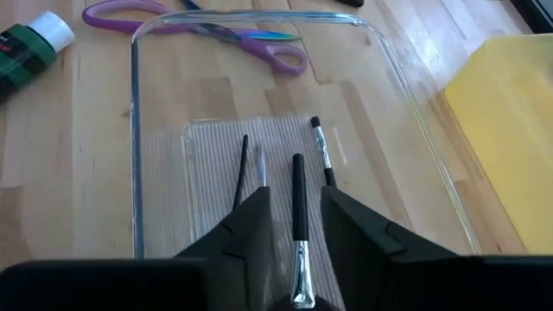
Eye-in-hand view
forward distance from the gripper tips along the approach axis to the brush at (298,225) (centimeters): 9
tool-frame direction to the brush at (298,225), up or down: down
